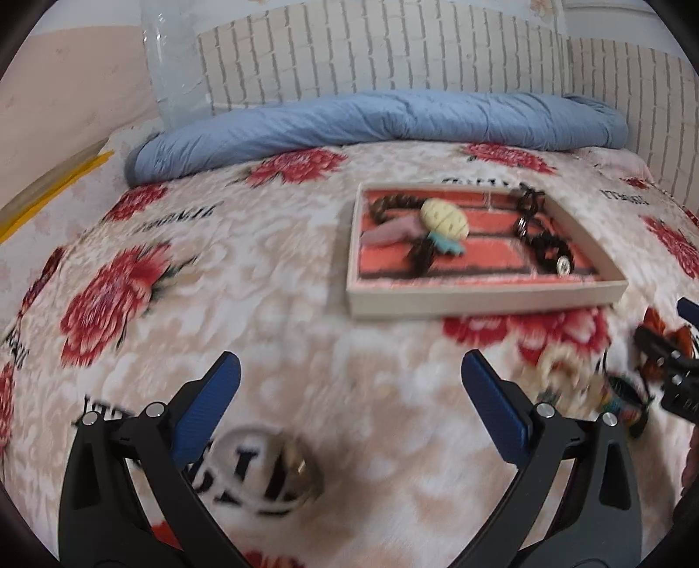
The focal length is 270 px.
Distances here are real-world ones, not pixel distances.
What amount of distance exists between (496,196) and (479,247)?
0.491ft

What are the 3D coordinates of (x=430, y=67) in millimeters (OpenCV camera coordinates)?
(349, -917, 868)

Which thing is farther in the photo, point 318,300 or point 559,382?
point 318,300

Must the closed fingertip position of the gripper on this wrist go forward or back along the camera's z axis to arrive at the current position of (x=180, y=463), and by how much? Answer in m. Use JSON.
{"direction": "back", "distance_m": 0.079}

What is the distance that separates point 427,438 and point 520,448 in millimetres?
115

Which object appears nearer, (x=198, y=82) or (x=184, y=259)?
(x=184, y=259)

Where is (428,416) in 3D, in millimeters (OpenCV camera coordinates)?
(55, 97, 166)

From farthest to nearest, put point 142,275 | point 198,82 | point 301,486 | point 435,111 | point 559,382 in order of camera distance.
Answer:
point 198,82 → point 435,111 → point 142,275 → point 559,382 → point 301,486

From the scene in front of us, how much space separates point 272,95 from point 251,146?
484mm

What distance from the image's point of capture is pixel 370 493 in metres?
0.129

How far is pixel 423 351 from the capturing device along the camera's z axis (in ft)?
0.682

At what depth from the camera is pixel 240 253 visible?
1.114 feet

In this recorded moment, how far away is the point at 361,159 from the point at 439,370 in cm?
53.7

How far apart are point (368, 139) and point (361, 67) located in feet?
1.674

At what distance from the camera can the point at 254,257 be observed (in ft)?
1.069

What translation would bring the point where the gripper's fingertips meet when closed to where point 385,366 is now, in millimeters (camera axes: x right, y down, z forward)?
(28, 34, 71)

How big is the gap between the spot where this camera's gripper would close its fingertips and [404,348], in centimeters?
9.6

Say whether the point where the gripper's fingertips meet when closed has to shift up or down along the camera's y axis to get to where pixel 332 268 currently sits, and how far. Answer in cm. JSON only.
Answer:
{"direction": "up", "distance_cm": 4.5}

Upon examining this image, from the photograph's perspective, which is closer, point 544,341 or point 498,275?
point 544,341

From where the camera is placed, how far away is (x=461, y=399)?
6.76 inches

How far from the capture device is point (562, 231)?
320mm

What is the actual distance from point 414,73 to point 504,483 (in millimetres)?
1296

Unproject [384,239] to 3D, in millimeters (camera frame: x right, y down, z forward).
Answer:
(40, -44, 307)

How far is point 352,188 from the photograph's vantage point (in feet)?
1.526

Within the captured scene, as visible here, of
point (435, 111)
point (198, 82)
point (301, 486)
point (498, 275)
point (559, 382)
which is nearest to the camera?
point (301, 486)

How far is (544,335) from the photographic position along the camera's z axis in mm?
199

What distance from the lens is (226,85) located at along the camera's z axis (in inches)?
34.77
